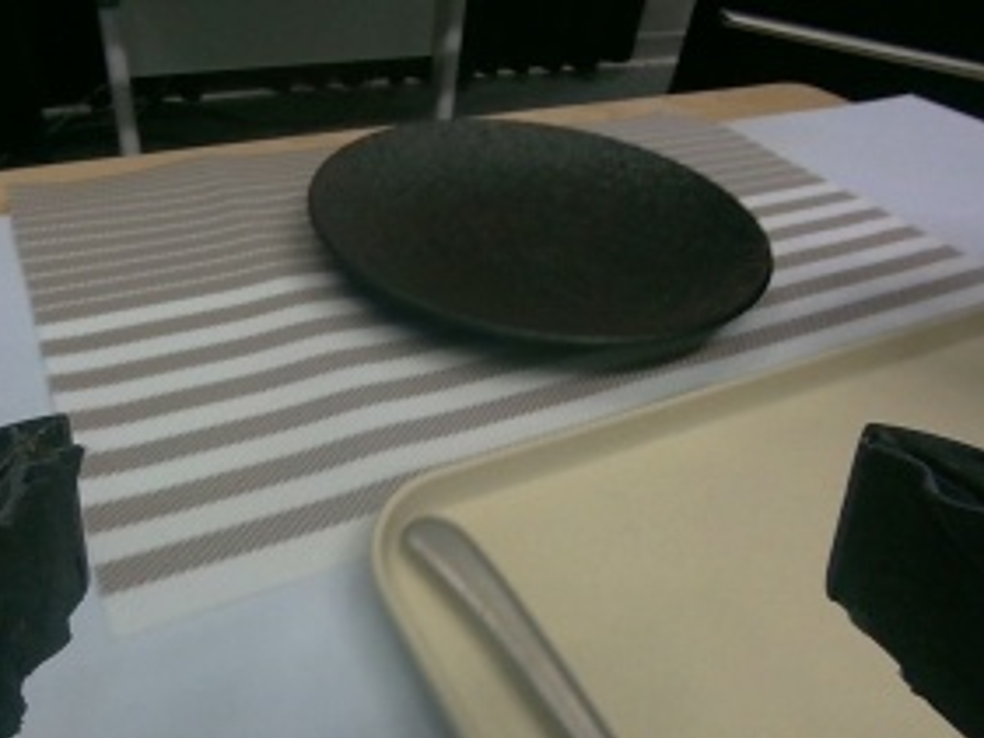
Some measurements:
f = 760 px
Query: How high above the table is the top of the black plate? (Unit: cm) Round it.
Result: Its top is 2 centimeters up.
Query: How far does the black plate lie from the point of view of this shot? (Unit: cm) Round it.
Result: Around 36 centimeters.
